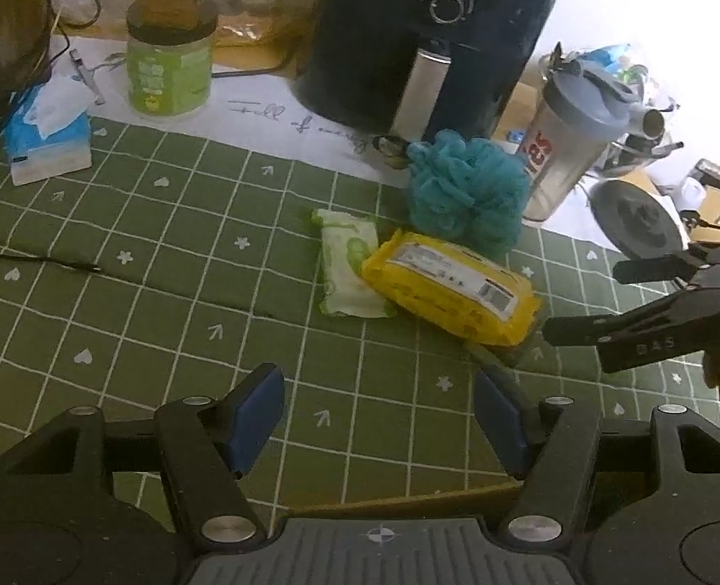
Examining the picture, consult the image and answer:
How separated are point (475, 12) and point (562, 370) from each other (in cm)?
35.6

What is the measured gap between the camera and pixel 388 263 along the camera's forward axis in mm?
429

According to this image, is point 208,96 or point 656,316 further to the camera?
point 208,96

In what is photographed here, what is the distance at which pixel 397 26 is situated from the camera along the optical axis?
17.98 inches

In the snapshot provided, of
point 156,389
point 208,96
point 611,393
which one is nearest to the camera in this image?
point 156,389

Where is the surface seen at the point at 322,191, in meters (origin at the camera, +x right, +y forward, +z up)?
(-0.038, 0.520, 0.103)

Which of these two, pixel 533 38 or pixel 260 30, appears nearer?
pixel 533 38

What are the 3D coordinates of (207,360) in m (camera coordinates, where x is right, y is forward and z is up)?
(-0.118, 0.390, -0.054)

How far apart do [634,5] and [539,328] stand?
0.631m

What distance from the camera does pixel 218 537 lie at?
60 mm

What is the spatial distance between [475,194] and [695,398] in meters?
0.349

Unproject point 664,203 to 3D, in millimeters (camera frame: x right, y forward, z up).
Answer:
(460, 678, 129)

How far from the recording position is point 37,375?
34.1cm

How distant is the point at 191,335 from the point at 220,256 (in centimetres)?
8.2

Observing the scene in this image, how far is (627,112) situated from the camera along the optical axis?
440 millimetres

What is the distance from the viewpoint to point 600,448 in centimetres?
9.2

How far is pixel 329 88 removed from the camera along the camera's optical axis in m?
0.547

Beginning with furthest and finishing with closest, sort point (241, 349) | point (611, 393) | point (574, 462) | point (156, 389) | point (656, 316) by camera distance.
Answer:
point (611, 393) > point (241, 349) > point (156, 389) > point (656, 316) > point (574, 462)

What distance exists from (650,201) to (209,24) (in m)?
0.619

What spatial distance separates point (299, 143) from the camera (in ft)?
1.814

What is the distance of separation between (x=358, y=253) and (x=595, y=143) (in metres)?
0.255

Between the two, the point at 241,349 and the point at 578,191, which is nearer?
the point at 241,349

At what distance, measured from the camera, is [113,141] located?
1.604 ft
